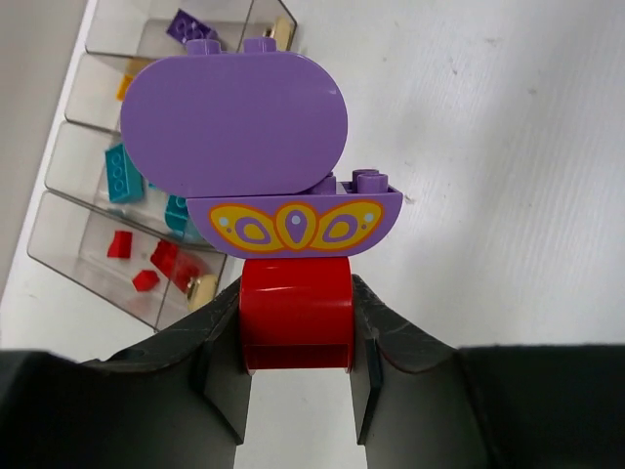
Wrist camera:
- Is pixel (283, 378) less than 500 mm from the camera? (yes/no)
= yes
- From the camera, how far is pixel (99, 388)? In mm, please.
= 45
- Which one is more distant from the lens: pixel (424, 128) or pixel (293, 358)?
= pixel (424, 128)
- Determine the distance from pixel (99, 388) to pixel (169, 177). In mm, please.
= 75
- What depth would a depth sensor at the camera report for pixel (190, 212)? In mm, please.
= 113
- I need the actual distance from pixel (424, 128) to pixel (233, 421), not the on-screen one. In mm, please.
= 276
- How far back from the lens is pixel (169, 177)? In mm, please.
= 110
